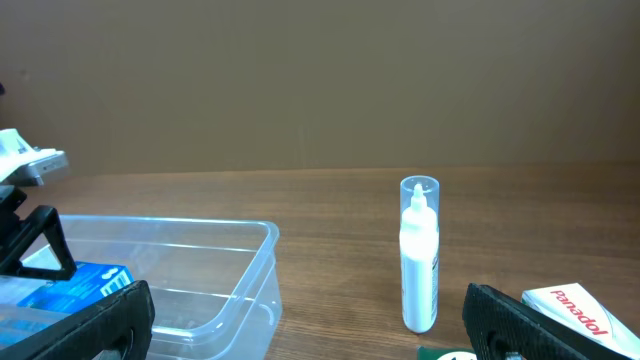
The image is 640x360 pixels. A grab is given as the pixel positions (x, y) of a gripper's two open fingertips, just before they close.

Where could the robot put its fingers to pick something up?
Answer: [[387, 216], [451, 220]]

